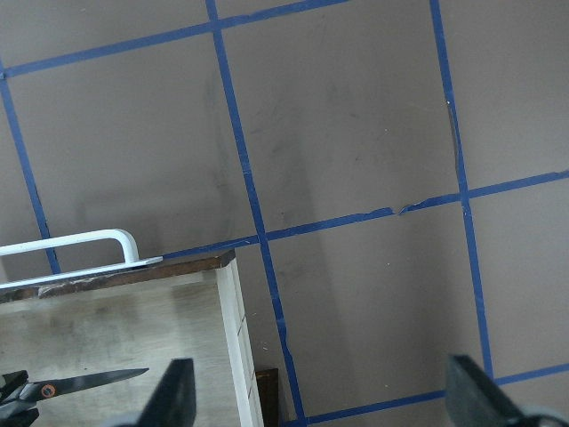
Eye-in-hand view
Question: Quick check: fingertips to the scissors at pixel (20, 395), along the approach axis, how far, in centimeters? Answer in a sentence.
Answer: Along the gripper's pointing direction, the scissors at pixel (20, 395) lies ahead of the fingertips by 15.9 cm.

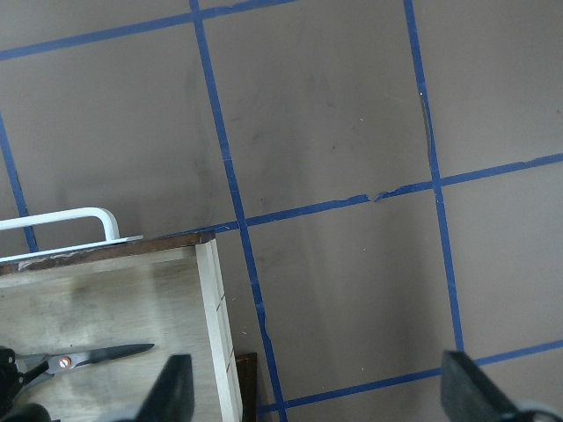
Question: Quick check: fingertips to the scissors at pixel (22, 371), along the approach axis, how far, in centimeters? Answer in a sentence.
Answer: Along the gripper's pointing direction, the scissors at pixel (22, 371) lies ahead of the fingertips by 19.0 cm.

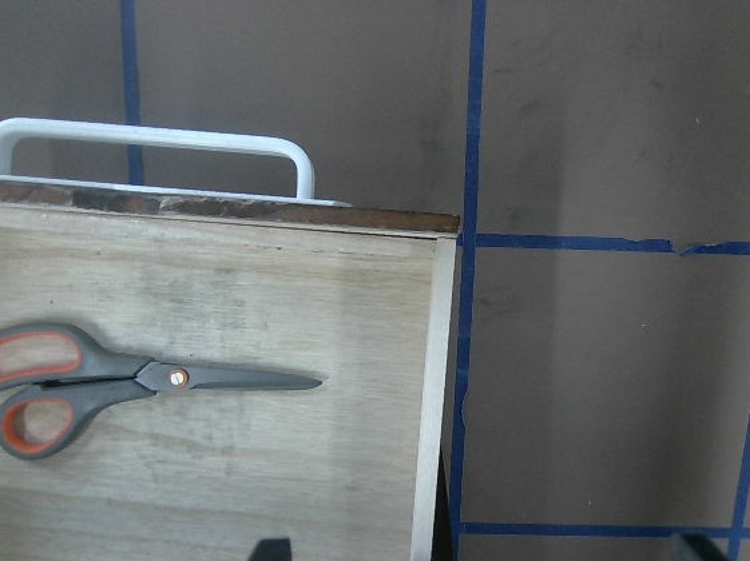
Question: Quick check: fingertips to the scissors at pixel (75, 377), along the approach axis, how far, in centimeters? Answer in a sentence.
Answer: Along the gripper's pointing direction, the scissors at pixel (75, 377) lies ahead of the fingertips by 18.7 cm.

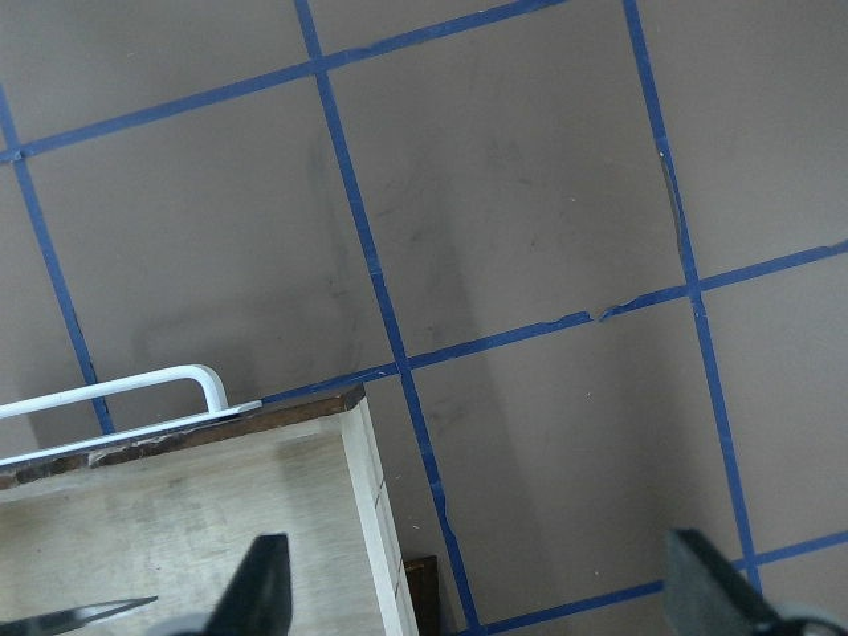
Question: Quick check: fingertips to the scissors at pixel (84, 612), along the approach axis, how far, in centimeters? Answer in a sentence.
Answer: Along the gripper's pointing direction, the scissors at pixel (84, 612) lies ahead of the fingertips by 13.3 cm.

